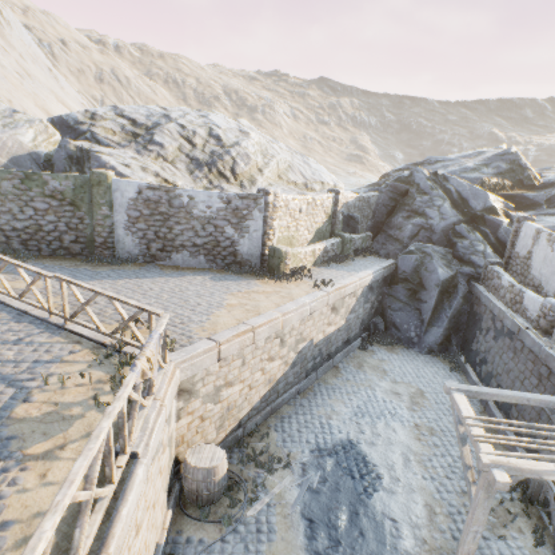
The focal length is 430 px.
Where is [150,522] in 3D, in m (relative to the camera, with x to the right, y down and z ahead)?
(-2.26, 4.36, 7.30)

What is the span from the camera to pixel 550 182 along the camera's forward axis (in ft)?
92.1

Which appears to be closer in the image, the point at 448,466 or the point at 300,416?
the point at 448,466

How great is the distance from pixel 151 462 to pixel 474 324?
51.8 ft

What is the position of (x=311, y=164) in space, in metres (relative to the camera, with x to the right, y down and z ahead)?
(2.61, -8.05, 32.43)

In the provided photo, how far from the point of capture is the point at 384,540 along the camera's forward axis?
8.76 m

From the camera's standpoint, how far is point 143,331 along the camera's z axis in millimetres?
10911

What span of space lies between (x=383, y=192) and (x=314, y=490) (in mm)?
20007

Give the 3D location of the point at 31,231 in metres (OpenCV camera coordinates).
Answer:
(-8.98, -1.56, 16.87)

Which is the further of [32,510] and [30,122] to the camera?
[30,122]

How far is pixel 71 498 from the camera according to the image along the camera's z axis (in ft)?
13.5

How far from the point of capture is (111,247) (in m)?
17.0

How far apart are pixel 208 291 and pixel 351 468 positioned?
7.28 meters

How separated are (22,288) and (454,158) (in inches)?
1082

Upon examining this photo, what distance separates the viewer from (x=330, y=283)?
16.9 m

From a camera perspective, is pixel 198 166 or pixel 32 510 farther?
pixel 198 166

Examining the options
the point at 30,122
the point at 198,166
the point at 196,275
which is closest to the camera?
the point at 196,275

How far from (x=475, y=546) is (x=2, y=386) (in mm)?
9426

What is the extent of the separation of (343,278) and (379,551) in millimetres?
11148

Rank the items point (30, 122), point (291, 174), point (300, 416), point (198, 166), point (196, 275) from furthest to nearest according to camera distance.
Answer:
1. point (291, 174)
2. point (198, 166)
3. point (30, 122)
4. point (196, 275)
5. point (300, 416)

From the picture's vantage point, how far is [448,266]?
20128 millimetres

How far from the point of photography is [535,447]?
24.7 feet

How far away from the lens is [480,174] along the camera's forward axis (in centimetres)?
2618
